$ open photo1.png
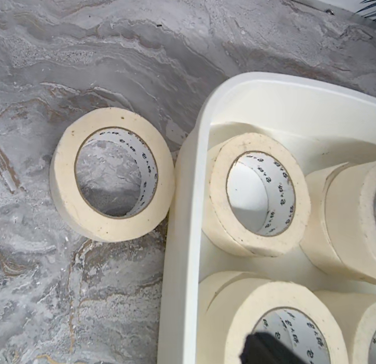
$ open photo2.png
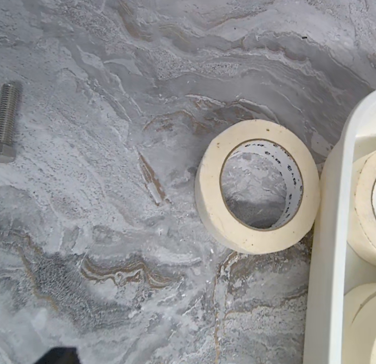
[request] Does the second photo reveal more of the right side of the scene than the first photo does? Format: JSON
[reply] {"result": "no"}
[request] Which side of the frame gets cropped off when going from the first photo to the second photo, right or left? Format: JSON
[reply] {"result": "right"}
